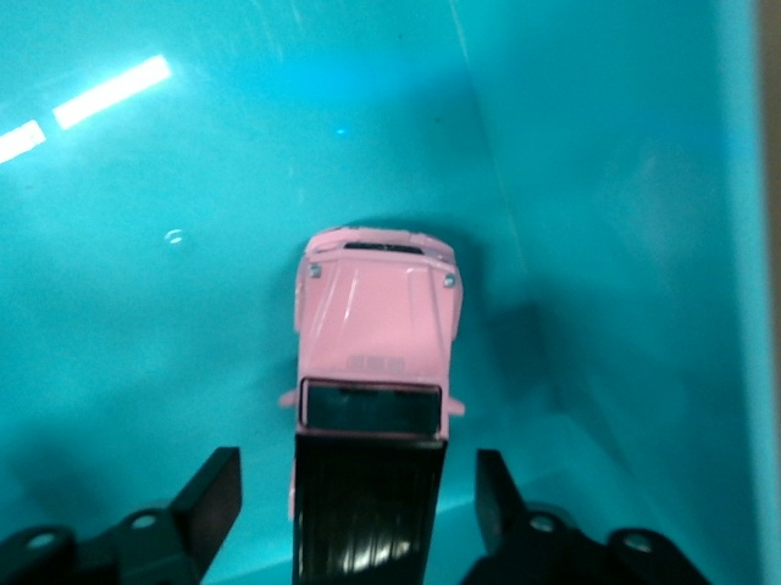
horizontal and vertical gripper correction for the turquoise plastic bin at (574, 140)	49 mm to the right; 100 mm up
horizontal and vertical gripper correction for the small pink jeep toy at (378, 291)	6 mm to the right; 63 mm up
depth at the small pink jeep toy at (378, 291)	137 mm
